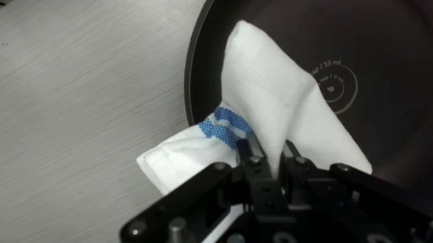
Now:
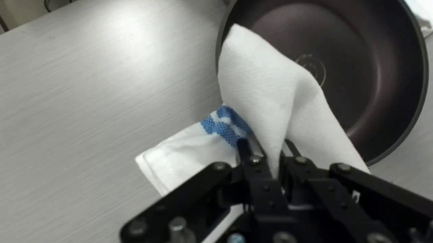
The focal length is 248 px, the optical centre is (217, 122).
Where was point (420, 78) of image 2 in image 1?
out of view
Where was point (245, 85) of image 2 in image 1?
moved
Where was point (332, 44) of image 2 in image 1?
[376, 46]
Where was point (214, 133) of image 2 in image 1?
moved
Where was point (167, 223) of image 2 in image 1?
on the gripper
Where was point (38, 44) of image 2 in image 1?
out of view
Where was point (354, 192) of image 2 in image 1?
on the gripper
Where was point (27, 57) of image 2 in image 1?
out of view
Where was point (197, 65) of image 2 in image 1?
[177, 74]
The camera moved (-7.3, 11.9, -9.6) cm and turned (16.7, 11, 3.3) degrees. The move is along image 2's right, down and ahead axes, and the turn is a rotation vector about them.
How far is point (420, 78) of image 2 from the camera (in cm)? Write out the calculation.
Match in image 1: out of view, so can't triangulate
Estimated depth ≈ 35.9 cm
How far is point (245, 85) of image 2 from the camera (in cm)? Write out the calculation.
Match in image 1: it moved, so can't triangulate
Estimated depth ≈ 14.4 cm
